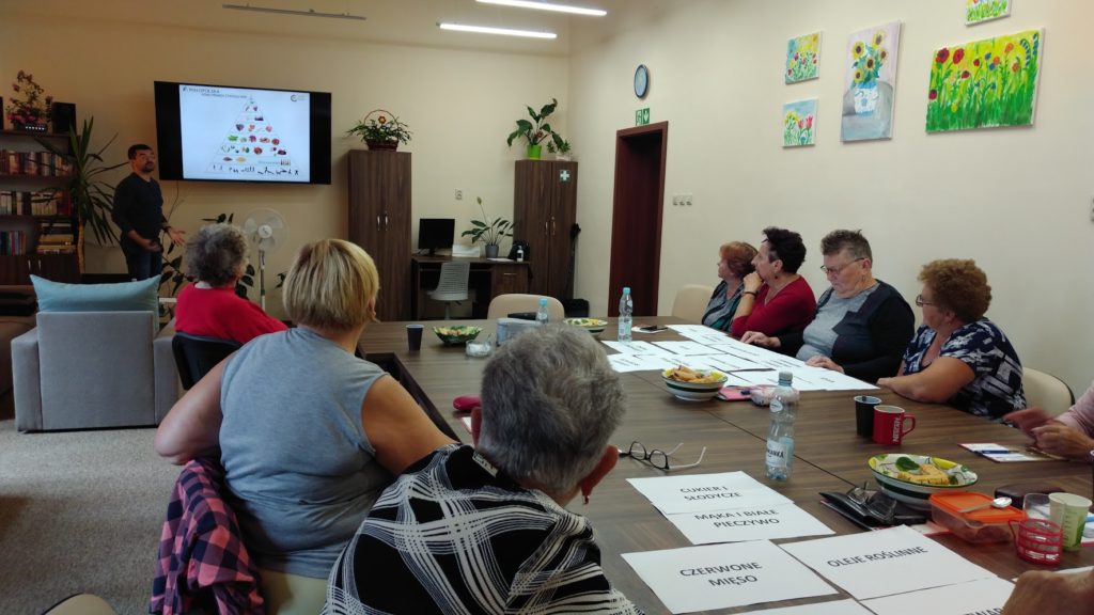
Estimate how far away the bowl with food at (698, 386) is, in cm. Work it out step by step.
Endpoints: (661, 374), (725, 383)
Actual size ≈ 20.8 cm
Apparent size = √((725 - 661)² + (383 - 374)²) = 65 px
Focal length ≈ 740 px
Distance = focal length · actual size / apparent size = 740 · 20.8 / 65 = 236.8 cm
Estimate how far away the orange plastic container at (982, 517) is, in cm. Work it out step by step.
Endpoints: (930, 497), (1013, 536)
Actual size ≈ 18.4 cm
Apparent size = √((1013 - 930)² + (536 - 497)²) = 92 px
Distance = focal length · actual size / apparent size = 740 · 18.4 / 92 = 148.0 cm
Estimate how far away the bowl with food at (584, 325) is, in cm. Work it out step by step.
Endpoints: (566, 318), (604, 330)
Actual size ≈ 19.9 cm
Apparent size = √((604 - 566)² + (330 - 318)²) = 40 px
Distance = focal length · actual size / apparent size = 740 · 19.9 / 40 = 368.1 cm
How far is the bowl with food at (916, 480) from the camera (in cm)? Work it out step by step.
Endpoints: (869, 468), (978, 478)
Actual size ≈ 24.1 cm
Apparent size = √((978 - 869)² + (478 - 468)²) = 109 px
Distance = focal length · actual size / apparent size = 740 · 24.1 / 109 = 163.6 cm
